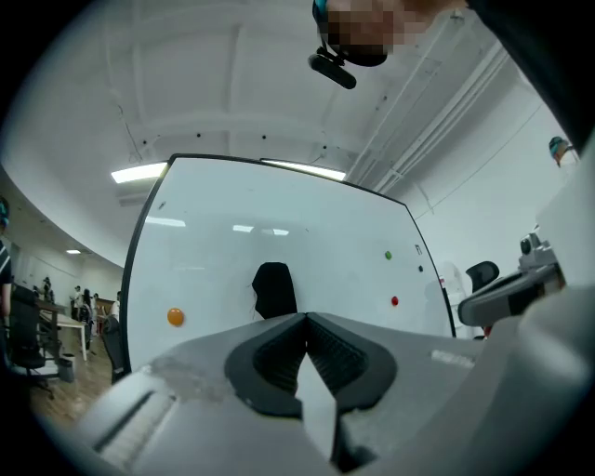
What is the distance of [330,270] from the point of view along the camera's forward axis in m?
0.34

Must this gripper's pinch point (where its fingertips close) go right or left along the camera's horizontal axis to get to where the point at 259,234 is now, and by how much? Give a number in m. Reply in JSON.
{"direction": "left", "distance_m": 0.103}

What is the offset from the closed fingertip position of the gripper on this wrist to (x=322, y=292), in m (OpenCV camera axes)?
(0.041, 0.066, 0.198)

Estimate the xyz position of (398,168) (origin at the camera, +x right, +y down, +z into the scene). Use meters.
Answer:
(1.625, -1.203, 1.904)

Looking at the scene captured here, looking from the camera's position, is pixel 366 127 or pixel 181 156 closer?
pixel 181 156

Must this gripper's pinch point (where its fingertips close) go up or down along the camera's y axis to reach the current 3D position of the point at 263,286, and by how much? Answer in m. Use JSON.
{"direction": "down", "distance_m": 0.029}

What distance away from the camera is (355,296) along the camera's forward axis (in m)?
0.33

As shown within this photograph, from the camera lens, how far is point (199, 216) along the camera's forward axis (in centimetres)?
27.9

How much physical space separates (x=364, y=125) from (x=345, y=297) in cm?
293.6

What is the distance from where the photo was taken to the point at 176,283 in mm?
206

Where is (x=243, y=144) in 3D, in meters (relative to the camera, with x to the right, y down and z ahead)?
(-0.999, -1.667, 2.040)

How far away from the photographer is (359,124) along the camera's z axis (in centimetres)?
194.1

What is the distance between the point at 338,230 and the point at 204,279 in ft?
1.22

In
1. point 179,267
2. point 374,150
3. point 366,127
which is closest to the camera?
point 179,267

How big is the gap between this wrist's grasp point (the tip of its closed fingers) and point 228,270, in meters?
0.21

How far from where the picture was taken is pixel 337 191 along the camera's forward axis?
1.692ft

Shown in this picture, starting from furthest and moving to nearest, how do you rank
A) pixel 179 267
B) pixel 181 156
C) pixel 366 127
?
pixel 366 127 → pixel 181 156 → pixel 179 267

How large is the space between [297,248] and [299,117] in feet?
8.07

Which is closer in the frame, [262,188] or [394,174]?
[262,188]

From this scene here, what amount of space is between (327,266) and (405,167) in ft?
8.43

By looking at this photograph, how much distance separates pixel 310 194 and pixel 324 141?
8.109ft

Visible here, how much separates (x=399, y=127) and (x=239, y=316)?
3261 mm

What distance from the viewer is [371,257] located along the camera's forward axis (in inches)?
16.46

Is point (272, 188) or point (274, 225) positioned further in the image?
point (272, 188)

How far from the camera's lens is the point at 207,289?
0.741 ft

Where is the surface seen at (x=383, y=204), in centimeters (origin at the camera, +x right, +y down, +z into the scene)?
(41.1, -17.8, 62.6)

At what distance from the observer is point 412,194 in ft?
6.94
